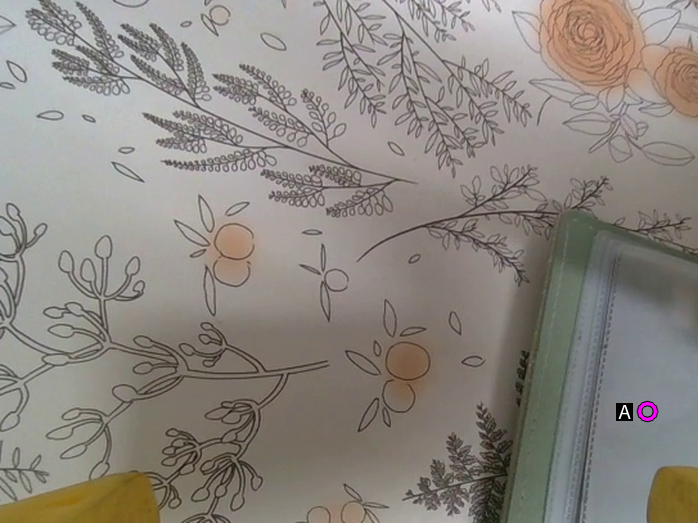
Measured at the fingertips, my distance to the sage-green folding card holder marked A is 9.5 cm.
